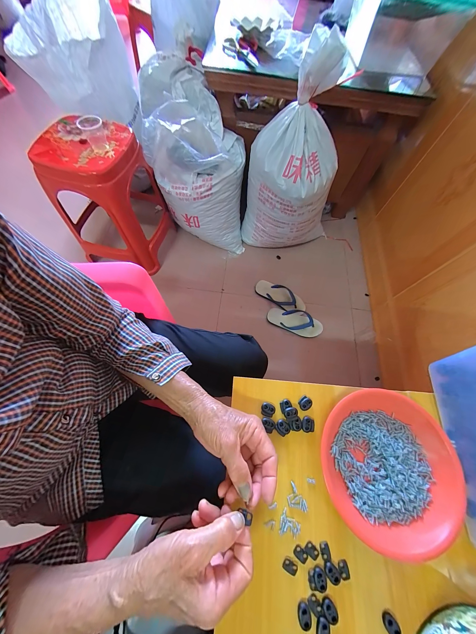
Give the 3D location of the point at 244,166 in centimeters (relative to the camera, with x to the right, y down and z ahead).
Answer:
(2.4, -57.2, 83.0)

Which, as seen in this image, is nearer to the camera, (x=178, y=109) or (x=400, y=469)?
(x=400, y=469)

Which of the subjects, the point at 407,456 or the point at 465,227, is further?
the point at 465,227

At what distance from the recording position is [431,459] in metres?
0.32

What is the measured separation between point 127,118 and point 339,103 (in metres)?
0.73

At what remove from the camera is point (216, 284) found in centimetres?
96.9

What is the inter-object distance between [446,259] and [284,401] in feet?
2.36

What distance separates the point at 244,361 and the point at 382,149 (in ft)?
3.44

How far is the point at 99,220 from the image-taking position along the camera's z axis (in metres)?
1.10

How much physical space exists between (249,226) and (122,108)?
0.59m

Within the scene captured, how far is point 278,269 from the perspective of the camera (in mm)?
1025

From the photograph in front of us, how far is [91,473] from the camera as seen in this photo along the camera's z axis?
1.095 ft

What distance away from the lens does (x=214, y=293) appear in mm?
959

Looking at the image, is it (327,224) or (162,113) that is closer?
(162,113)

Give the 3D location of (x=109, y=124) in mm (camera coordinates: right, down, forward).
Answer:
(-394, -588, 667)

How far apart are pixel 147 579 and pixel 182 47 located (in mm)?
1216

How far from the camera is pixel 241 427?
0.919 ft

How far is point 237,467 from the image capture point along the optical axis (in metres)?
0.26

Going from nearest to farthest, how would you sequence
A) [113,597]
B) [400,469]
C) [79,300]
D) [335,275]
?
[113,597]
[79,300]
[400,469]
[335,275]

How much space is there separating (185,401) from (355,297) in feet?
3.14

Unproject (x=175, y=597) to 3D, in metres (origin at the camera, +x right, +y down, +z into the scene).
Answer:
(-0.054, 0.244, 0.190)

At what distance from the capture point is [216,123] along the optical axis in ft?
2.40

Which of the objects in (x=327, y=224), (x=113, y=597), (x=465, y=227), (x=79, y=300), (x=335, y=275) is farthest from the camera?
(x=327, y=224)
